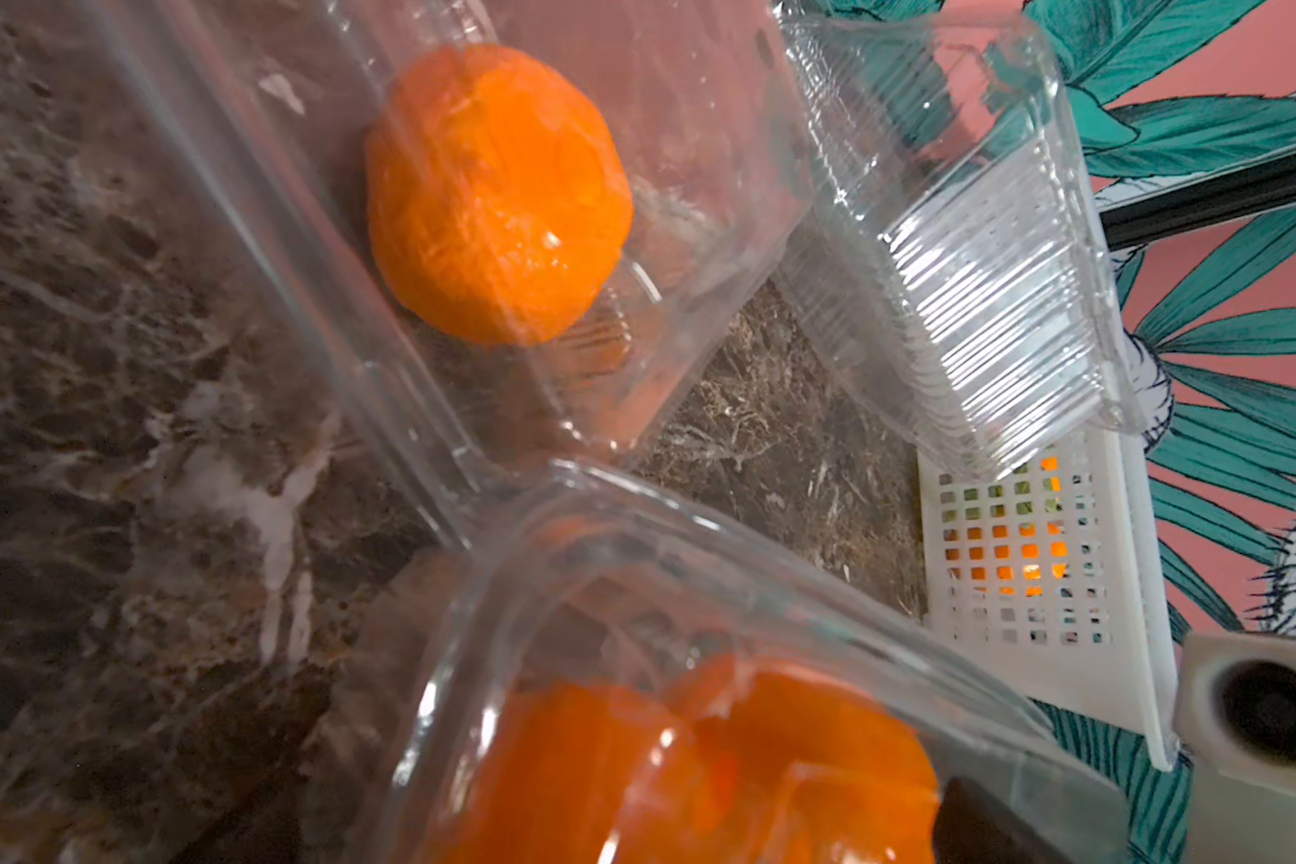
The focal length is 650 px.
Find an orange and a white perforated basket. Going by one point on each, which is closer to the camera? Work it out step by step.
Orange: pixel (502, 203), depth ≈ 12.8 cm
White perforated basket: pixel (1045, 574), depth ≈ 33.5 cm
Comparison: 12.8 < 33.5
Closer: orange
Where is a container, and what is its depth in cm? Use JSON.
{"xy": [272, 2], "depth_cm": 13.3}
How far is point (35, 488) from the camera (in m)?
0.10
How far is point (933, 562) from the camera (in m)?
0.39
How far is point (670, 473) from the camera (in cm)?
21.6
